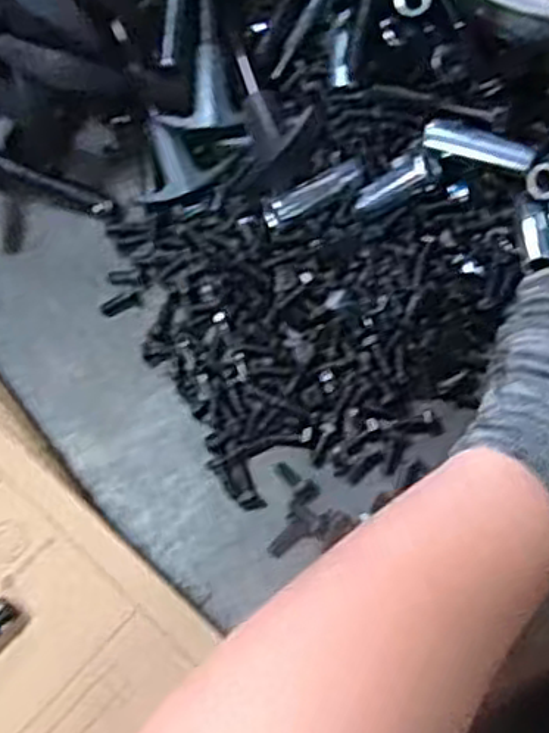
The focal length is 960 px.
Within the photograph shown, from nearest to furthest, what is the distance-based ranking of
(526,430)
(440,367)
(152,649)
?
1. (526,430)
2. (152,649)
3. (440,367)

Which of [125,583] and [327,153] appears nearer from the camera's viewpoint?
[125,583]

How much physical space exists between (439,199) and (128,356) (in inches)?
6.69

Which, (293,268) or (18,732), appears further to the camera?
(293,268)

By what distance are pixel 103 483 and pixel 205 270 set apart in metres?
0.111

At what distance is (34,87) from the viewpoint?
0.479 meters

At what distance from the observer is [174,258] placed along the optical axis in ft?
1.601

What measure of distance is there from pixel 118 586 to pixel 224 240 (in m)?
0.169

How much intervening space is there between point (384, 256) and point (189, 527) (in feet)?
0.508

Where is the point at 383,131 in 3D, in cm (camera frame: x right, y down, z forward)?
(5.4, -11.4, 47.2)

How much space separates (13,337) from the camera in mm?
497

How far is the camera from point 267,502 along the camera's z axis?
437mm

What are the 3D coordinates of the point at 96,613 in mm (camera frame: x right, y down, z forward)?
(-71, 101, 400)

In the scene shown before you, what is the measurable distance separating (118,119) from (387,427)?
0.720ft

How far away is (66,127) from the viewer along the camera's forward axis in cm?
54.0

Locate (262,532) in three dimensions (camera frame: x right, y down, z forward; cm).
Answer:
(-0.4, 7.5, 43.4)

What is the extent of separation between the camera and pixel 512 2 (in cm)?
37.5

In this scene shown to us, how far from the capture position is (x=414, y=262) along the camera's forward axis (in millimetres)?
449

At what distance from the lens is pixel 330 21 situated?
1.602 feet

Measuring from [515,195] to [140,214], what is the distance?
7.50 inches

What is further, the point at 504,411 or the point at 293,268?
the point at 293,268

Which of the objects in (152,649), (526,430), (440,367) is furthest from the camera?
(440,367)

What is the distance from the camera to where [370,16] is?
467 millimetres
